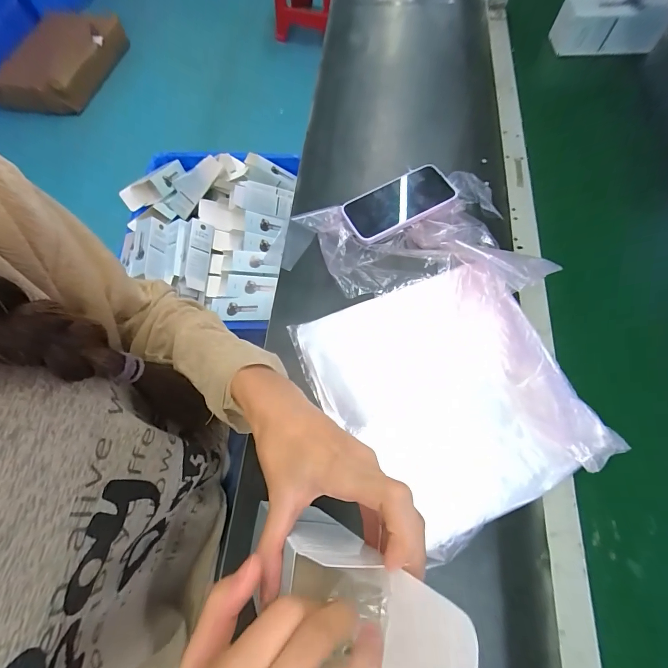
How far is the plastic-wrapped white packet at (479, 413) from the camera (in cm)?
38.3
